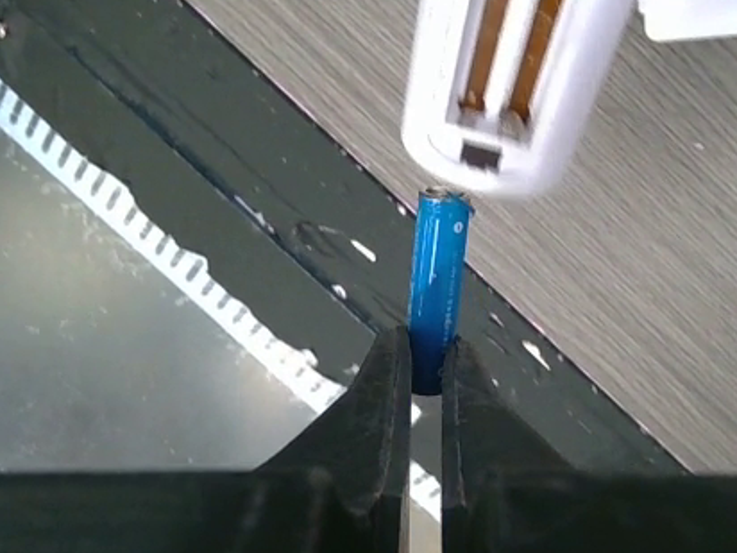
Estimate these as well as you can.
Is pixel (662, 142) more remote from the camera than pixel (118, 246)? Reply YES or NO.
NO.
What distance separates pixel (677, 340) from the camera?
Roughly 293 millimeters.
Out of pixel (333, 31) and pixel (154, 274), which is closer in?
Pixel (333, 31).
Q: distance between pixel (677, 340) and pixel (118, 246)?
Roughly 286 millimeters.
Pixel (203, 106) — depth?
Roughly 332 millimeters.
How far does pixel (226, 201) lie from the point of view of this shot?
Roughly 349 millimeters.
